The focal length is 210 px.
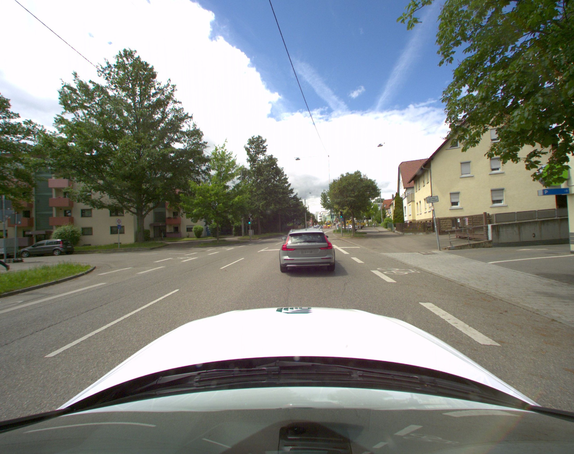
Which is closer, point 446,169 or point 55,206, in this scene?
point 446,169

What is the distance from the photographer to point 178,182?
2519 cm

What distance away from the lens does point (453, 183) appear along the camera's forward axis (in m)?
21.6

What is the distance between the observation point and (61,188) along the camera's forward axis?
1234 inches

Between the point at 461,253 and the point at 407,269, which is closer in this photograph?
the point at 407,269

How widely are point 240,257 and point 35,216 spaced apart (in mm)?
39137

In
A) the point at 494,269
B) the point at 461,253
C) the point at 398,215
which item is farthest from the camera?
the point at 398,215

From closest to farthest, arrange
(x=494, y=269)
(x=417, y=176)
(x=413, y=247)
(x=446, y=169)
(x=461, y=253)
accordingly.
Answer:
(x=494, y=269) → (x=461, y=253) → (x=413, y=247) → (x=446, y=169) → (x=417, y=176)

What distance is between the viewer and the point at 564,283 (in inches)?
210

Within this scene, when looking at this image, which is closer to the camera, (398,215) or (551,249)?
(551,249)

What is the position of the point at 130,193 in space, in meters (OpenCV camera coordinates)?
(-18.64, -3.71, 24.96)

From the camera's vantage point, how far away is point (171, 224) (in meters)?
40.4

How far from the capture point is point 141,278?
25.8 feet

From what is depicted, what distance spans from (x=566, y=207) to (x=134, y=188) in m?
33.0

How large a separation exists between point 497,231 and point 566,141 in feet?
32.1

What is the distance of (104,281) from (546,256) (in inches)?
656

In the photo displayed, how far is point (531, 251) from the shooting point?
1004cm

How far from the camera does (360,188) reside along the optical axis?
22.2 metres

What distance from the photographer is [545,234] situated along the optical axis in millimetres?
12791

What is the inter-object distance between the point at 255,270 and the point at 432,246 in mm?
11113

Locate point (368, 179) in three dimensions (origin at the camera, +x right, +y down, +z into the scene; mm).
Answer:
(8662, -5038, 23973)

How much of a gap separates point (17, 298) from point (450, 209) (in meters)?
28.6

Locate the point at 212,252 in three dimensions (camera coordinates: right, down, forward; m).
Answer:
(-5.96, 1.99, 16.19)
